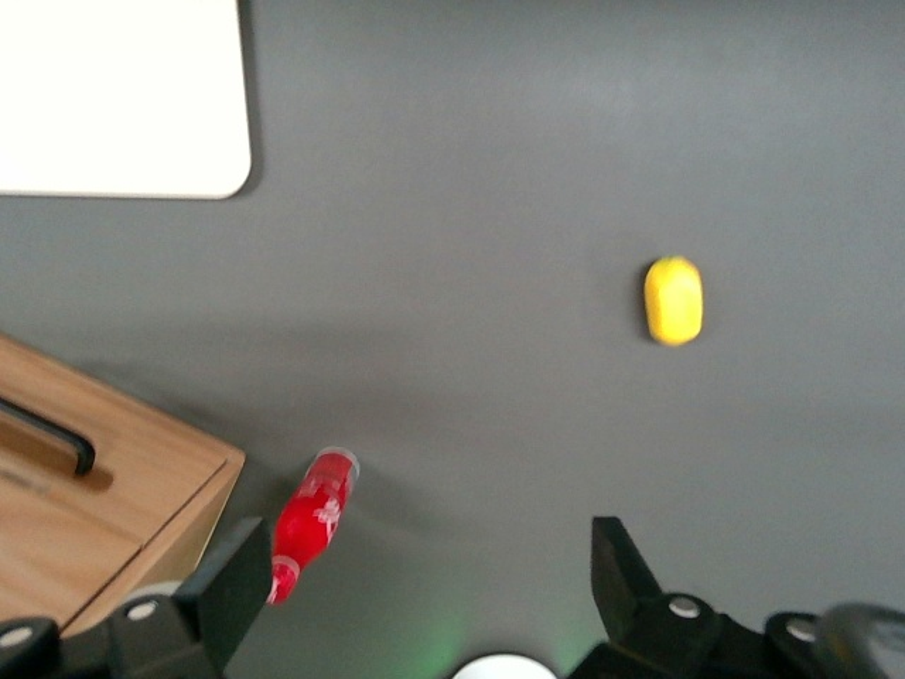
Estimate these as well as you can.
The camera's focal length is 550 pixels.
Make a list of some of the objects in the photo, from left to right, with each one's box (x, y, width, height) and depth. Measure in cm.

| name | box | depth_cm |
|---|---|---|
| white board | [0, 0, 250, 198] | 49.2 |
| wooden drawer box | [0, 335, 245, 299] | 49.8 |
| red bottle | [267, 447, 92, 157] | 48.4 |
| yellow object | [645, 256, 58, 91] | 48.5 |

